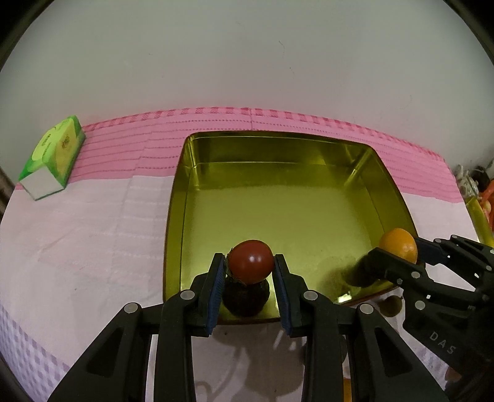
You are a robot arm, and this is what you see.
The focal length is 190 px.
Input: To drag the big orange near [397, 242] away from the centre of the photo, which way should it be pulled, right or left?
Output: Right.
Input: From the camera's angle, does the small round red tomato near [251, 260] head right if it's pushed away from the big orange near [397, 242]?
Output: No.
